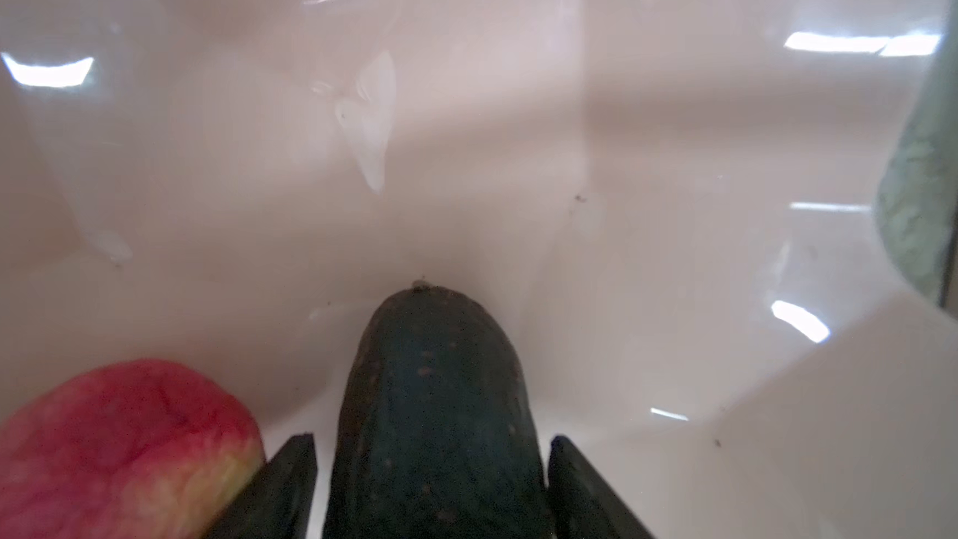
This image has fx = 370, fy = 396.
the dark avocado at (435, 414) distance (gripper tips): 3.0 centimetres
